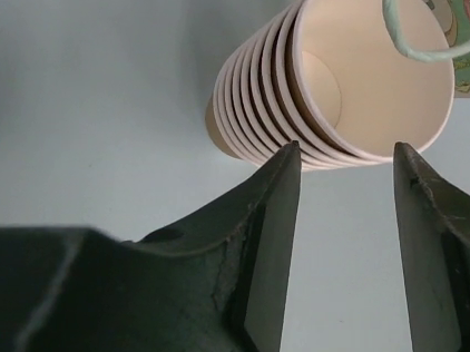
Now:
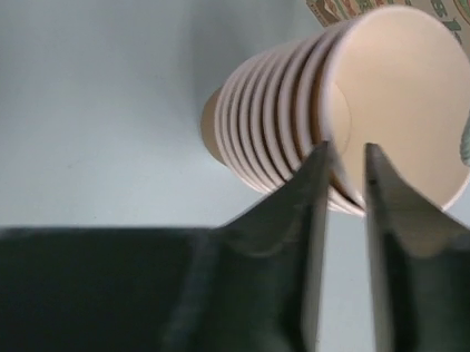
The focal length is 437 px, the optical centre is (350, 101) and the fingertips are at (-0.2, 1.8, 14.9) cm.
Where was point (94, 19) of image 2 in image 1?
[98, 30]
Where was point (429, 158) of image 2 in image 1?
[419, 113]
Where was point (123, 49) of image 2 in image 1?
[127, 56]
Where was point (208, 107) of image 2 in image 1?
[210, 100]
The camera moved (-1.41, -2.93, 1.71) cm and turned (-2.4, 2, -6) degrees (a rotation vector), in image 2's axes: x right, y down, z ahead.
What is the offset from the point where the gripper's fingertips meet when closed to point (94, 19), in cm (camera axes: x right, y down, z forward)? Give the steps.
In image 1: (98, 30)
Lens distortion: small
Without the rotation = (98, 30) rotated by (2.4, -2, 6) degrees = (85, -18)
Shift in y = -18 - 19 = -37 px
Pixels from centre = -18 - 101 = -119 px
Depth = (focal length * move down - pixels from centre * move ahead) / shift = (437 * (-2.93) - (-119) * 1.71) / (-37) = (-1280.41 - (-203.49)) / (-37) = -1076.92 / (-37) = 29.1 cm
Right of the camera ≈ -17.2 cm
Down from the camera ≈ -5.5 cm
From the fingertips = (right, down, depth) - fingertips = (-17.2, -5.5, 29.1) - (-0.2, 1.8, 14.9) = (-17.0, -7.3, 14.2) cm
If I closed now, would that point be between the fingertips? no
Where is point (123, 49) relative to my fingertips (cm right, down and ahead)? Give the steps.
In image 1: (127, 56)
Lens distortion: small
Without the rotation = (127, 56) rotated by (2.4, -2, 6) degrees = (113, 12)
Shift in y = 12 - 49 = -37 px
Pixels from centre = 12 - 101 = -89 px
Depth = (focal length * move down - pixels from centre * move ahead) / shift = (437 * (-2.93) - (-89) * 1.71) / (-37) = (-1280.41 - (-152.19)) / (-37) = -1128.22 / (-37) = 30.5 cm
Right of the camera ≈ -16.0 cm
Down from the camera ≈ -3.7 cm
From the fingertips = (right, down, depth) - fingertips = (-16.0, -3.7, 30.5) - (-0.2, 1.8, 14.9) = (-15.8, -5.5, 15.6) cm
If I closed now, would that point be between the fingertips? no
